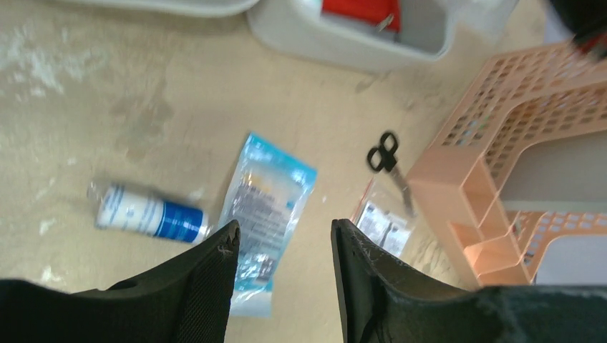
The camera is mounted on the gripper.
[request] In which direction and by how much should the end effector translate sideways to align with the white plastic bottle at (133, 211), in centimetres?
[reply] left: 12.5 cm
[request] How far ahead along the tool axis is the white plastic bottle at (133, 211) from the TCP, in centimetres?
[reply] 5.5 cm
